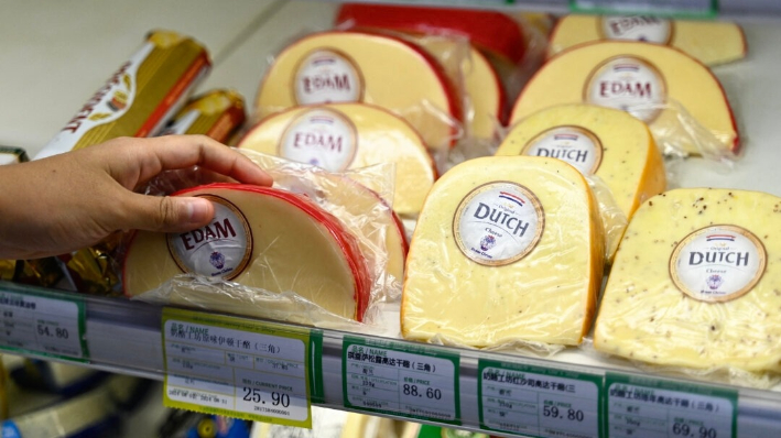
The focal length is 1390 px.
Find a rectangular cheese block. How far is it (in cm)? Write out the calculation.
Location: (505, 255)
Opposite edges: (403, 332), (590, 194)
Size in the image = √((590 − 403)² + (332 − 194)²) = 232 px
Physical size ≈ 12.0 cm
Distance = focal length × physical size / size in the image = 1390 × 12.0 / 232 = 71.9 cm
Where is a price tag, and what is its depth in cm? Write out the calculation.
Location: (237, 368)
Opposite edges: (163, 347), (308, 389)
Size in the image = √((308 − 163)² + (389 − 347)²) = 151 px
Physical size ≈ 7.9 cm
Distance = focal length × physical size / size in the image = 1390 × 7.9 / 151 = 72.7 cm
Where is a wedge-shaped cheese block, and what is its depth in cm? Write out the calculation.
Location: (258, 250)
Opposite edges: (132, 239), (364, 261)
Size in the image = √((364 − 132)² + (261 − 239)²) = 233 px
Physical size ≈ 12.2 cm
Distance = focal length × physical size / size in the image = 1390 × 12.2 / 233 = 72.8 cm
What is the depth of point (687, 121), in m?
0.849
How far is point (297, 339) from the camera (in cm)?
70.5
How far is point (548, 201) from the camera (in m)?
0.720
